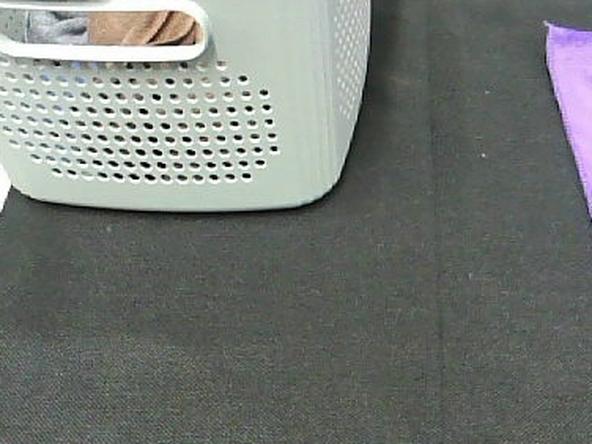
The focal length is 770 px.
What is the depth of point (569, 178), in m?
0.478
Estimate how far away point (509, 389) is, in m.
0.381
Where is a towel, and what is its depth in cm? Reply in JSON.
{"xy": [111, 29], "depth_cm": 36.3}
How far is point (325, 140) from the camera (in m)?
0.433
